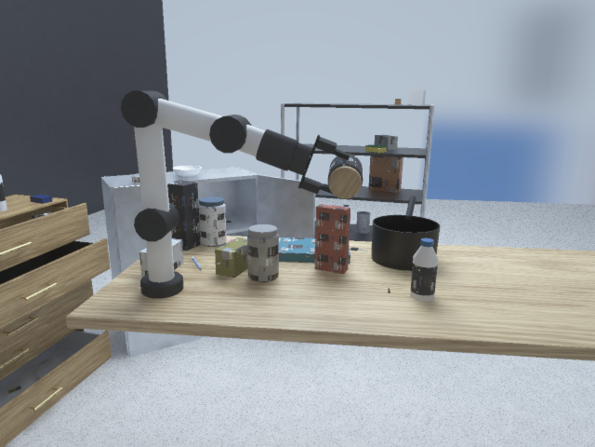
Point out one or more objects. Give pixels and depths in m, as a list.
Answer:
- jar (345, 177): 0.982 m
- box (231, 258): 1.232 m

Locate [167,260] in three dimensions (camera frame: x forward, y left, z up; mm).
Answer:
(1120, 320, -91)

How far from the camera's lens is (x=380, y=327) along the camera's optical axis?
98.9 cm

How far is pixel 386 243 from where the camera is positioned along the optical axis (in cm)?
131.5

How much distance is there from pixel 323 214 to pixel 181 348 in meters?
1.43

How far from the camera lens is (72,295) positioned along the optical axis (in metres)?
2.03

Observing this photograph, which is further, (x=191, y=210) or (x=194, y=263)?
(x=191, y=210)

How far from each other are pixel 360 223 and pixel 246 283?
1.50 m

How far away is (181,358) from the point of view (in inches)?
88.39

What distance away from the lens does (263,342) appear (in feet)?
7.89

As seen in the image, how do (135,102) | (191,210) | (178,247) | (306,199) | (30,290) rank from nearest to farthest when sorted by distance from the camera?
(135,102)
(178,247)
(191,210)
(30,290)
(306,199)

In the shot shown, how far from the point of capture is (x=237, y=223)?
8.232 ft

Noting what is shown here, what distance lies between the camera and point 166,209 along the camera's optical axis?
109.4 cm

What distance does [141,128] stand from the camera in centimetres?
102.2

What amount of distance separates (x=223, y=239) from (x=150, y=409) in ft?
2.92

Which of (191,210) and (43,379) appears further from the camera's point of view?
(43,379)

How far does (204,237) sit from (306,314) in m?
0.57

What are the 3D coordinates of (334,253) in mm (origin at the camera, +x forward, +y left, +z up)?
(1275, -103, -85)
